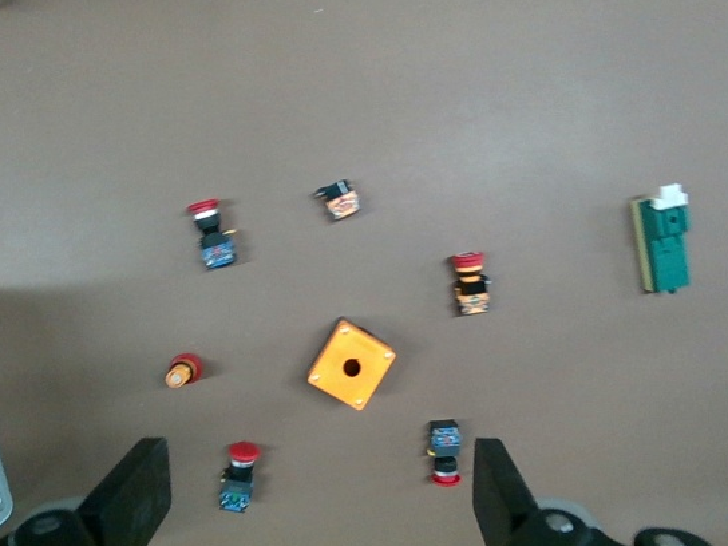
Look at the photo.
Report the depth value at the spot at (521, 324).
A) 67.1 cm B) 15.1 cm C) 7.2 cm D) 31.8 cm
A
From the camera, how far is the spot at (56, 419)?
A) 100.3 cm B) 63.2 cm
B
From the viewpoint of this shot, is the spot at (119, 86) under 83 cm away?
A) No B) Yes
B
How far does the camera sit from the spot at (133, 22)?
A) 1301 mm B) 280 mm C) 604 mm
C
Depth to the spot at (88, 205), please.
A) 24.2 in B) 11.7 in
A
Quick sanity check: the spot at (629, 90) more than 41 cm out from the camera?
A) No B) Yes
B
